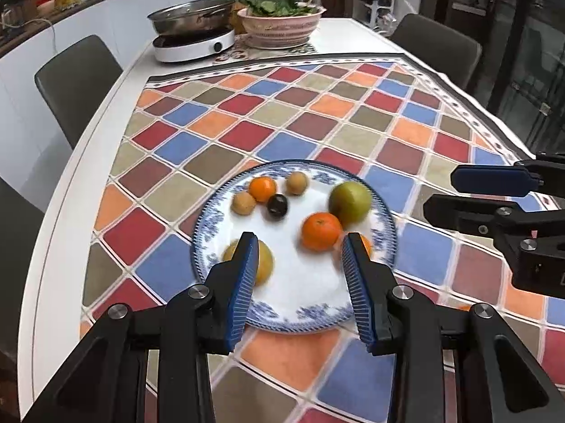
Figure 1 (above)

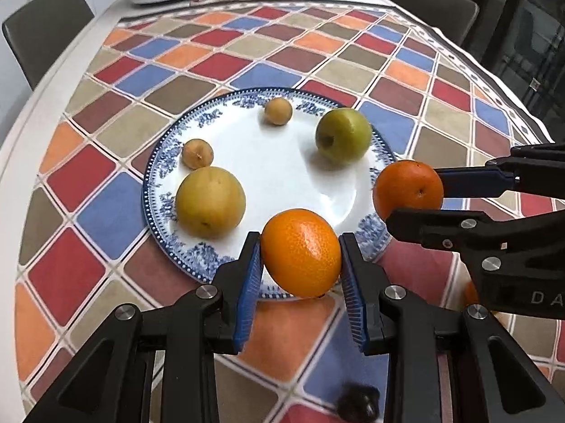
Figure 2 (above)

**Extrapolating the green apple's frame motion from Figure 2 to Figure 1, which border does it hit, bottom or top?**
bottom

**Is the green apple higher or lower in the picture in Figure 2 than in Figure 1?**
higher

